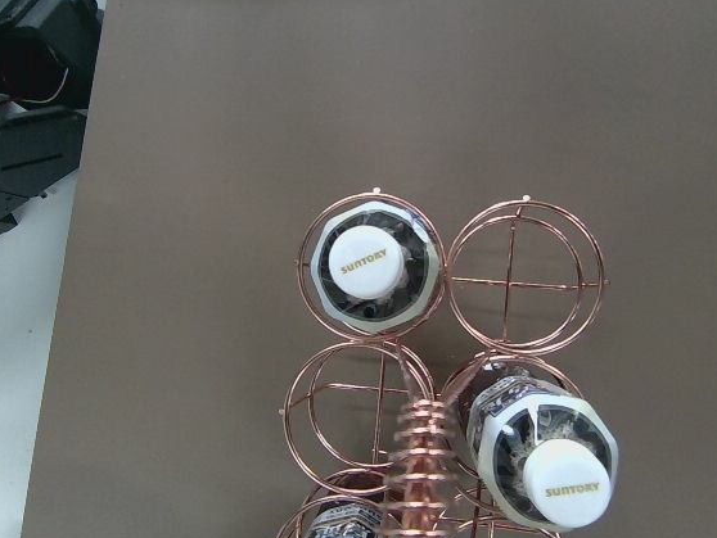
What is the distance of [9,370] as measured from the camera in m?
0.618

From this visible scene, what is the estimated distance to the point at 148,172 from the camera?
505mm

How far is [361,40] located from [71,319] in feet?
1.107

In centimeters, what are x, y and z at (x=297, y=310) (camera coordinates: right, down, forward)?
(-5.0, 3.4, 48.9)

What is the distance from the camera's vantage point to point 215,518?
1.610 ft

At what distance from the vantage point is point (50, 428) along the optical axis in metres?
0.507

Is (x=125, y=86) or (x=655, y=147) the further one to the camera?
(x=125, y=86)

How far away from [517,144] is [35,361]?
51.5 cm

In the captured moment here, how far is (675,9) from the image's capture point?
1.529 feet

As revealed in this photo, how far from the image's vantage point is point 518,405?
294 mm

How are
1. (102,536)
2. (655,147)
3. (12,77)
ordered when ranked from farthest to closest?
(12,77)
(102,536)
(655,147)

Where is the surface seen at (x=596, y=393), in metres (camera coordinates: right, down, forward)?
(0.185, 0.097, 0.463)

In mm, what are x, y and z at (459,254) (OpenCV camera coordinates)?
(81, -11, 478)

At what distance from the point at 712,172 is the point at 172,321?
1.467ft

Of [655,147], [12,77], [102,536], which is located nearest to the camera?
[655,147]

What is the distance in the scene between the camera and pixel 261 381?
490 millimetres

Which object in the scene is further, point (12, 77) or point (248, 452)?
point (12, 77)

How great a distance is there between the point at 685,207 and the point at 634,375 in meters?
0.137

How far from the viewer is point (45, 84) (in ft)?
1.813

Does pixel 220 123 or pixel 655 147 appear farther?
pixel 220 123

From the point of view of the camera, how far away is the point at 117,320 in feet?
1.655

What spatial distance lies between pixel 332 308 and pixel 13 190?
0.397m

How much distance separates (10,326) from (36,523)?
210 millimetres
